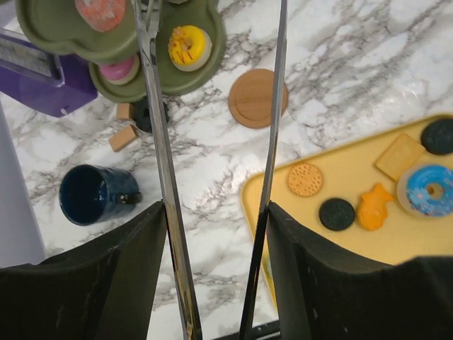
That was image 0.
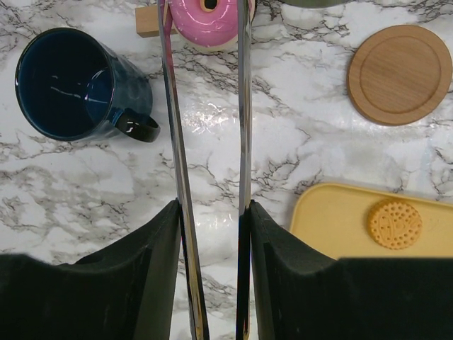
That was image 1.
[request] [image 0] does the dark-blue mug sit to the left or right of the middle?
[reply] left
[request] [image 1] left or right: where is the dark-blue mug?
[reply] left
